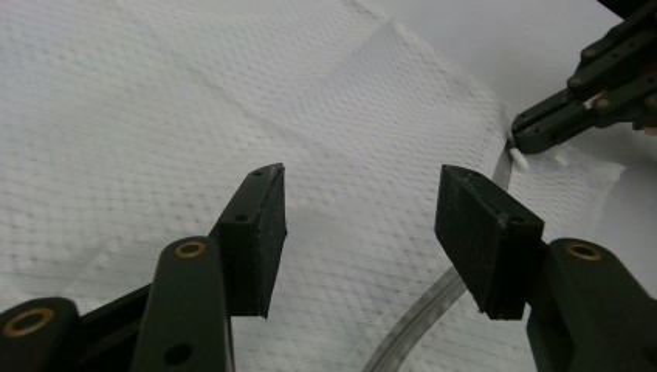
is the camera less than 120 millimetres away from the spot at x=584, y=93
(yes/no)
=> No
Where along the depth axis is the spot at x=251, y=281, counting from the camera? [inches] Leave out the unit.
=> 3.0
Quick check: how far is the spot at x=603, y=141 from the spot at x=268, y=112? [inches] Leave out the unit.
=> 10.7
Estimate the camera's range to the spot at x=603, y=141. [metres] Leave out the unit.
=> 0.273
